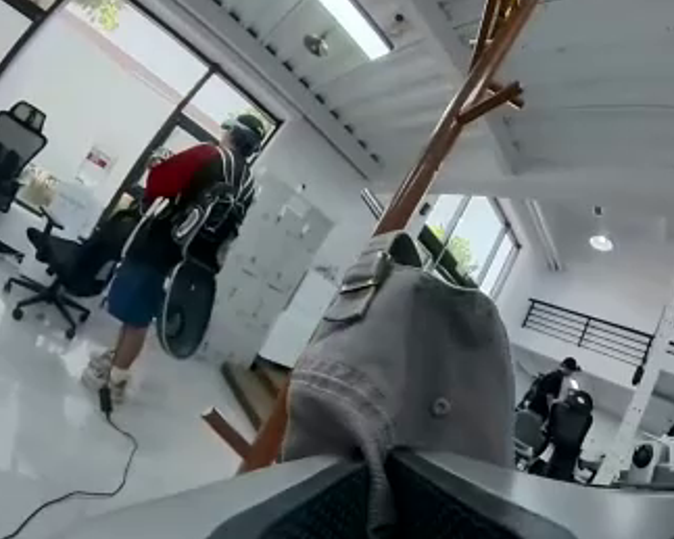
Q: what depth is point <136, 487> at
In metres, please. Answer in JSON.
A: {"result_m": 1.053}
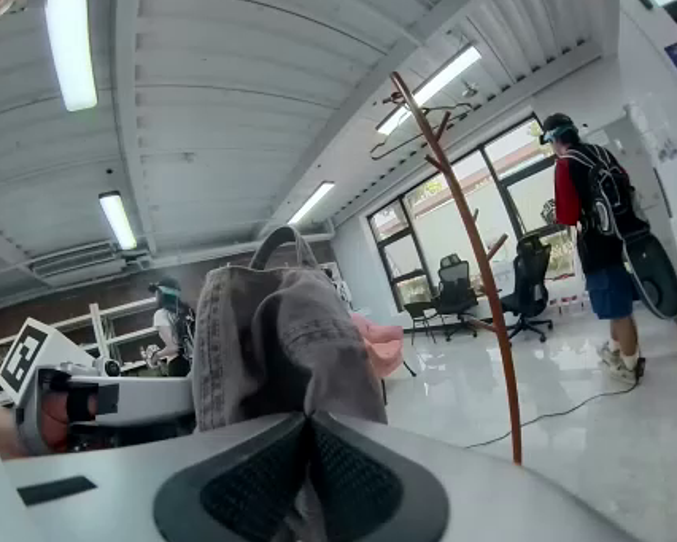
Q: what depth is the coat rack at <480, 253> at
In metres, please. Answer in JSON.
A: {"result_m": 0.680}
